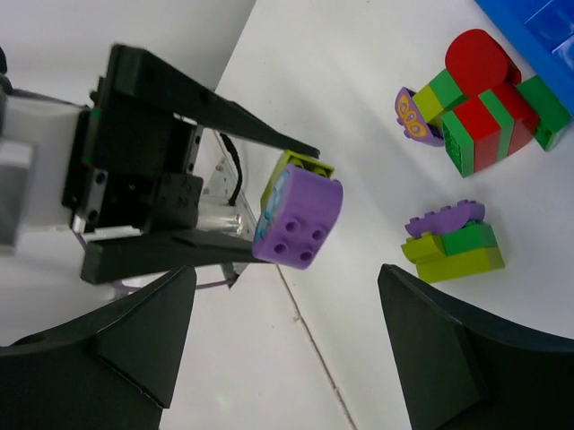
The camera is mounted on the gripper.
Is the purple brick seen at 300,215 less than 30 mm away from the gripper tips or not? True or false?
False
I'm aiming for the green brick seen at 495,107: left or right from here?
Right
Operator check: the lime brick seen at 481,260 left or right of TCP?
Right
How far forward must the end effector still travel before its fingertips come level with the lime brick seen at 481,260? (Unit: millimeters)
76 mm
